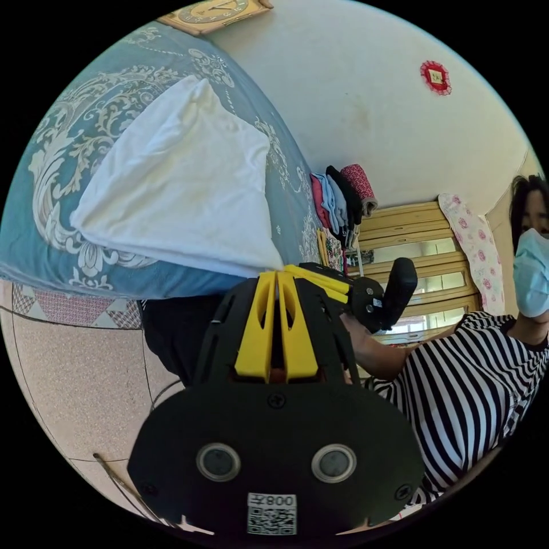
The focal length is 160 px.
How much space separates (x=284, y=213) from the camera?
0.530m

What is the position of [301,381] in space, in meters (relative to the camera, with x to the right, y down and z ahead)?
(0.011, 0.044, 0.061)

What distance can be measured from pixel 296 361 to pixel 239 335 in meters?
0.030

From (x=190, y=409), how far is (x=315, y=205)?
1160 mm

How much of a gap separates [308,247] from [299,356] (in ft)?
2.244

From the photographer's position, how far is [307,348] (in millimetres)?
70

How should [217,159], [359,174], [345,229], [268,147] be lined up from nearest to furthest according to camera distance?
1. [217,159]
2. [268,147]
3. [359,174]
4. [345,229]

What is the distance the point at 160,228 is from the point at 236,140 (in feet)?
1.003

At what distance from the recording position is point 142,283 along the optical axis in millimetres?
156

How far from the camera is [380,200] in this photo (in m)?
1.490

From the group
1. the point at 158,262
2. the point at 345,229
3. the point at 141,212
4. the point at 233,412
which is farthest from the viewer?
the point at 345,229

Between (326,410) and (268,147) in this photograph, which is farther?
(268,147)

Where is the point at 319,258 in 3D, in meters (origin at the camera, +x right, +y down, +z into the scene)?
(0.243, -0.117, 0.876)

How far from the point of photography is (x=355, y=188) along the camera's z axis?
36.59 inches

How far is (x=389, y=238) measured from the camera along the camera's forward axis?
4.937 ft

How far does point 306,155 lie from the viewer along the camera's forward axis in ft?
3.262

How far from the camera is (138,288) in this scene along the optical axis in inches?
6.15

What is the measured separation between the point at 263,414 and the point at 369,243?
1955 mm

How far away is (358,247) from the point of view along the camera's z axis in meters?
1.600

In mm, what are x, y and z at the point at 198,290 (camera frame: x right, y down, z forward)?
(-125, 18, 238)

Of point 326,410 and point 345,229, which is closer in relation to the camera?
point 326,410

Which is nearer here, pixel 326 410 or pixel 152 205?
pixel 326 410

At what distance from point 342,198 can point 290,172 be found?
1.558 ft
